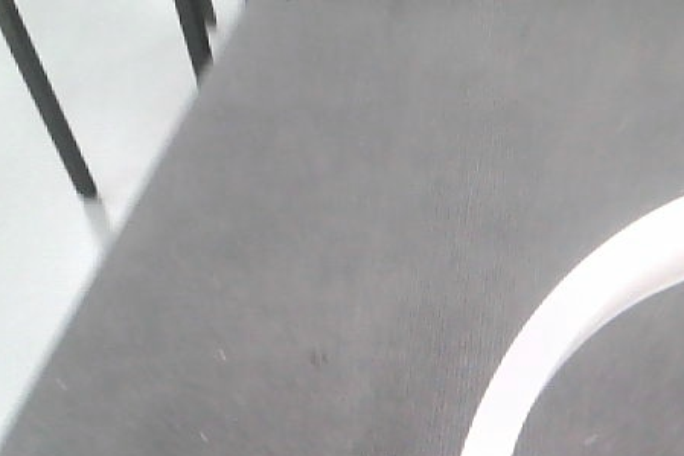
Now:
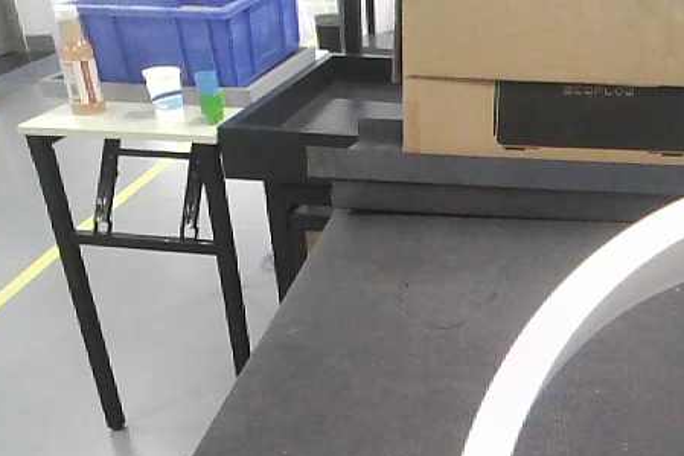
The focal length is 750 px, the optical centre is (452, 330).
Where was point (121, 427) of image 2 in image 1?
[93, 197]
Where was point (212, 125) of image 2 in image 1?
out of view
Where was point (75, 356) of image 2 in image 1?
[33, 109]
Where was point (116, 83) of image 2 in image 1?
out of view
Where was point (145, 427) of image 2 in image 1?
[119, 194]
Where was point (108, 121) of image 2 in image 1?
out of view
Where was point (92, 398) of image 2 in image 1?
[57, 160]
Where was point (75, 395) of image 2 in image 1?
[38, 156]
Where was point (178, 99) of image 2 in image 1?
out of view
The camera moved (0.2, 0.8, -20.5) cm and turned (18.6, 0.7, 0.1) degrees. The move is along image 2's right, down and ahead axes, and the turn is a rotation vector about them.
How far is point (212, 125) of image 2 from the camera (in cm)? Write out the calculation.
Same point in image 1: out of view, so can't triangulate
Depth: about 156.8 cm
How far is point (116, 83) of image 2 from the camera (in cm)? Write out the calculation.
Same point in image 1: out of view, so can't triangulate
Depth: about 169.6 cm
